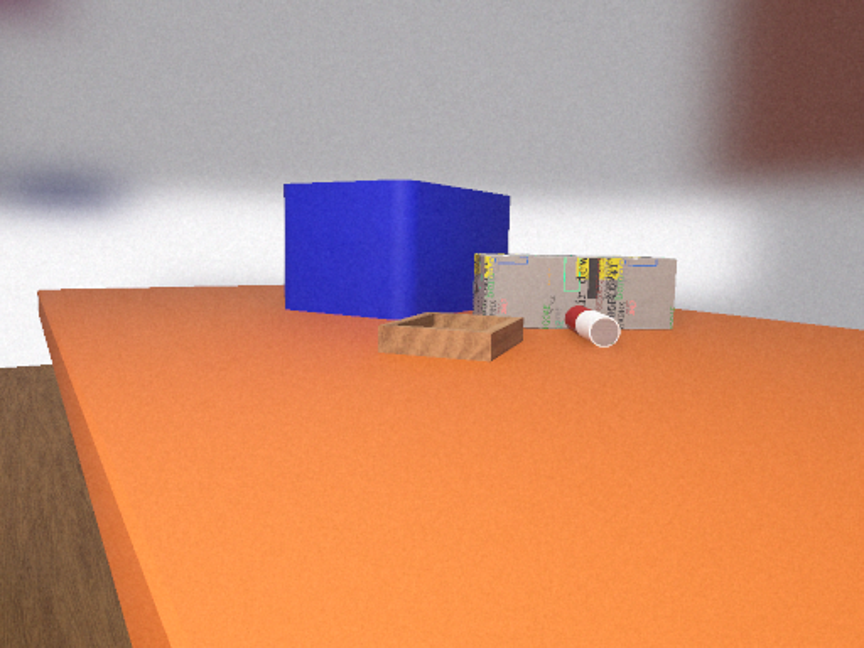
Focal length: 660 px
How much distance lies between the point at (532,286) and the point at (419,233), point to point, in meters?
0.10 metres
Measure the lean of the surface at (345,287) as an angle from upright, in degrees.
0°
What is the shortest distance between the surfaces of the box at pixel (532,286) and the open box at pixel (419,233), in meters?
0.03 metres
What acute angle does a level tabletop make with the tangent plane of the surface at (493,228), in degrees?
90°
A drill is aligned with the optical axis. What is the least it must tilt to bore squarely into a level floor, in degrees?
83°
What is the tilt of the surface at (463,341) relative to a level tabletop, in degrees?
89°
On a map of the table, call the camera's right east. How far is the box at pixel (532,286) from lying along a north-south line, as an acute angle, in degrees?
86°
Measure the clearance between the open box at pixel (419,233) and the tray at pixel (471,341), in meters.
0.08 metres
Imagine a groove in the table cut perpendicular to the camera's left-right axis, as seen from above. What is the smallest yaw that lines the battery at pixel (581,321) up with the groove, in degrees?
1°
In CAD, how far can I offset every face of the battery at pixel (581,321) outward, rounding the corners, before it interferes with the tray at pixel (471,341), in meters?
0.04 metres
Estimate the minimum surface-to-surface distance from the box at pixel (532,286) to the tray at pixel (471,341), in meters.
0.05 metres
